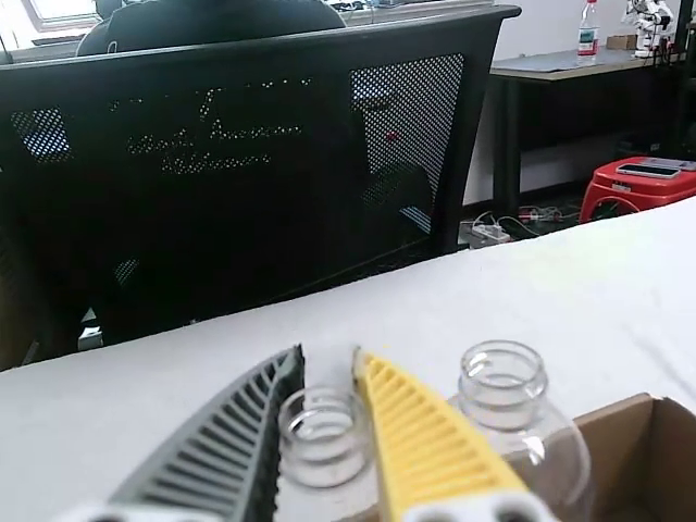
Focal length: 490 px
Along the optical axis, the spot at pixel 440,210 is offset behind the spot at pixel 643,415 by 37.0 cm.
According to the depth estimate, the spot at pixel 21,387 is 26.8 cm from the camera.
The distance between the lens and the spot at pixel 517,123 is 185.5 cm.
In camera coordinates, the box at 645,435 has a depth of 15.9 cm.
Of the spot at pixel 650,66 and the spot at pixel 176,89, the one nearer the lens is the spot at pixel 176,89.
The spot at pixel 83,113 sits 37.1 cm from the camera.
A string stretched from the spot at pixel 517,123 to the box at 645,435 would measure 187.4 cm.
